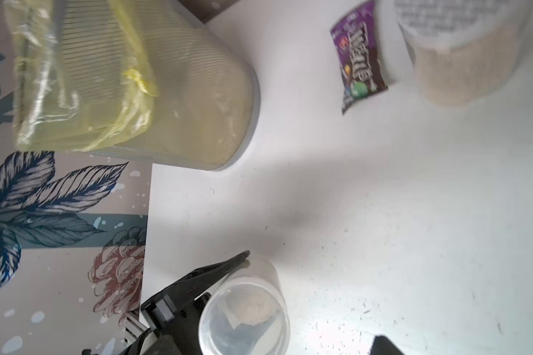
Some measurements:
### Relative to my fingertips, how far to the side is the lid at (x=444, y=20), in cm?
11.6 centimeters to the right

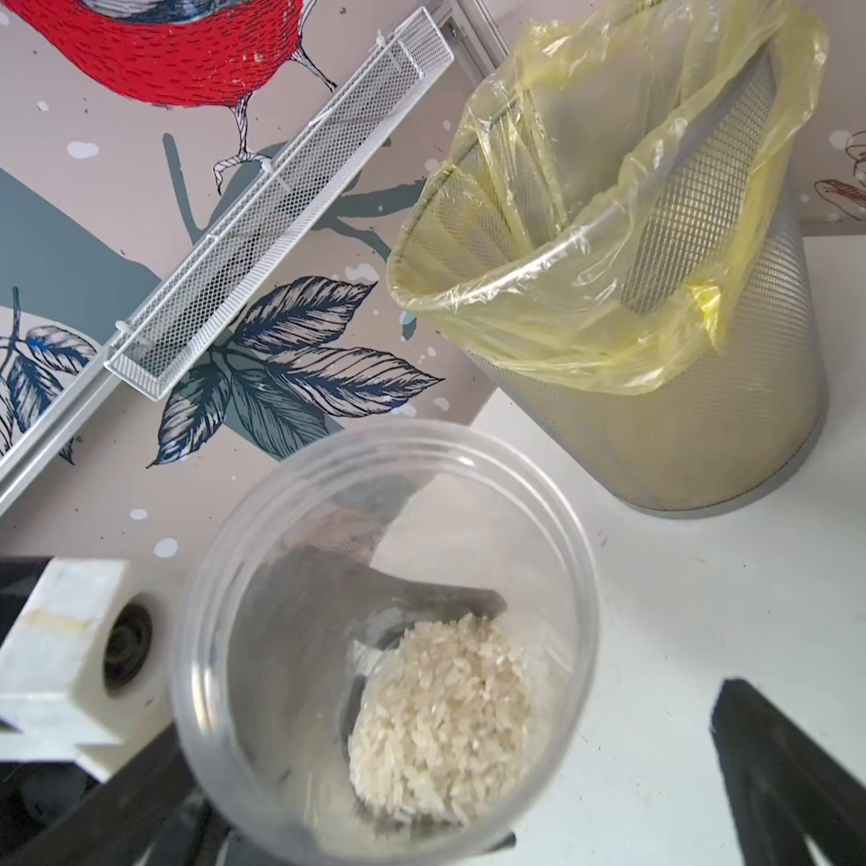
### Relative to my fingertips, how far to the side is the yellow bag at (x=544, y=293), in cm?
2.8 centimeters to the right

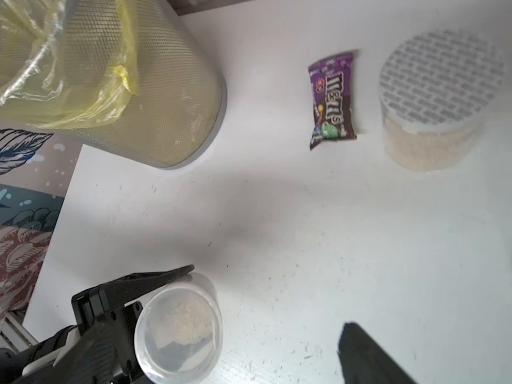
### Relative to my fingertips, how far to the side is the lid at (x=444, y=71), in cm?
17.3 centimeters to the right

